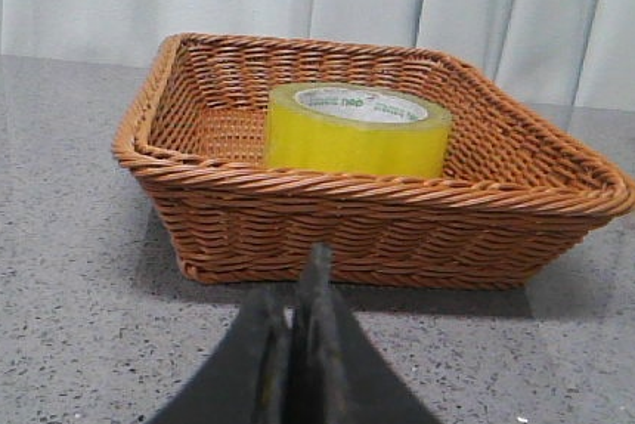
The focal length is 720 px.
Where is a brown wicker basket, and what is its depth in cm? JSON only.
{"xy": [522, 194], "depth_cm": 30.9}
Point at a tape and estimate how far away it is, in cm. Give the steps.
Pixel: (331, 127)
Edge pixels: (268, 123), (448, 134)
Apparent size = sqrt((448 - 268)**2 + (134 - 123)**2) = 180 px
Actual size ~ 10.3 cm
Depth = focal length * actual size / apparent size = 720 * 10.3 / 180 = 41.2 cm
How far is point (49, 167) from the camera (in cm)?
46.3
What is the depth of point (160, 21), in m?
0.753
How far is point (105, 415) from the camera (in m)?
0.249
